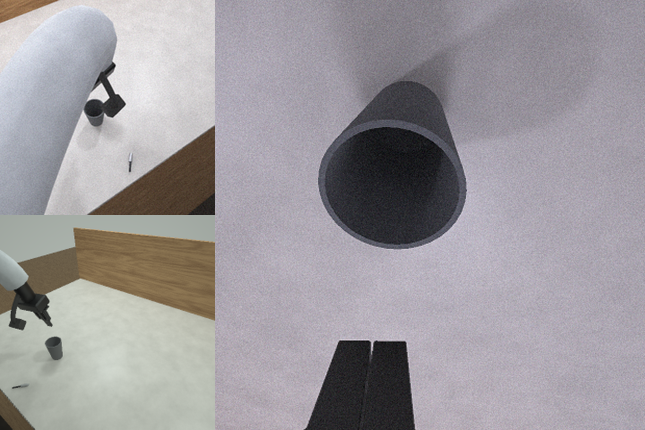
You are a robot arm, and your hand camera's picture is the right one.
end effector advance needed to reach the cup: 133mm
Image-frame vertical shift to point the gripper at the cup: up
